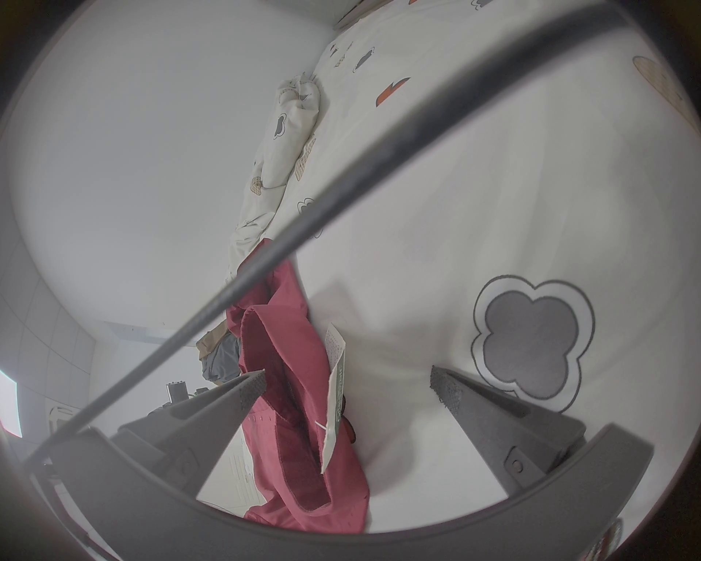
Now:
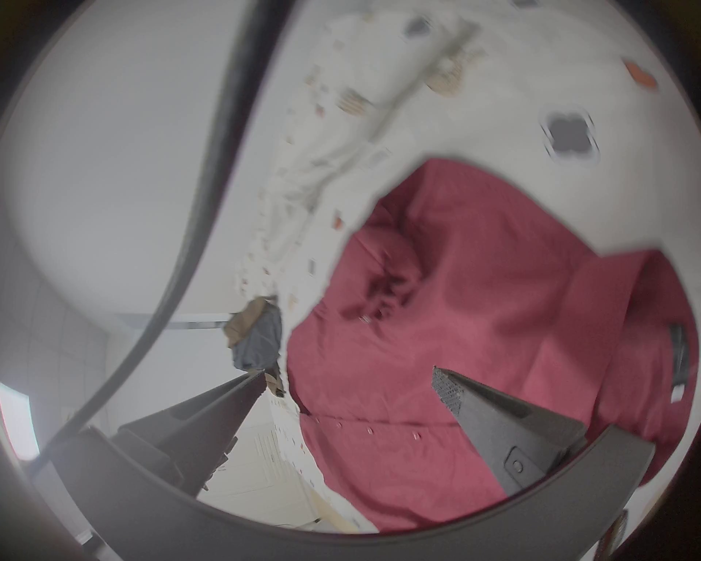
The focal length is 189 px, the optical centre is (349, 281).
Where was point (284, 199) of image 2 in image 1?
[237, 245]
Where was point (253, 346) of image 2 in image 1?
[218, 360]
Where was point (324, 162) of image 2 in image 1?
[253, 223]
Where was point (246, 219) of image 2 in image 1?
[224, 250]
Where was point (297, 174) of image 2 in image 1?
[241, 229]
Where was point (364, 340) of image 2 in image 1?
hidden
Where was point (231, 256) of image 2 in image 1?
[212, 281]
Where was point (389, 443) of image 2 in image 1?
[267, 424]
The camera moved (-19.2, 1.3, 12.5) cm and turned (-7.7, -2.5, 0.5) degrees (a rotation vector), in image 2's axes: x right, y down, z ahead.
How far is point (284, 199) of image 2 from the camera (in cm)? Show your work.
Match in image 1: (237, 245)
Lens distortion: too large to triangulate
Depth by eye: about 44.3 cm
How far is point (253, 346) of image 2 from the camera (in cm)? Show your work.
Match in image 1: (218, 360)
Lens distortion: too large to triangulate
Depth by eye: about 67.2 cm
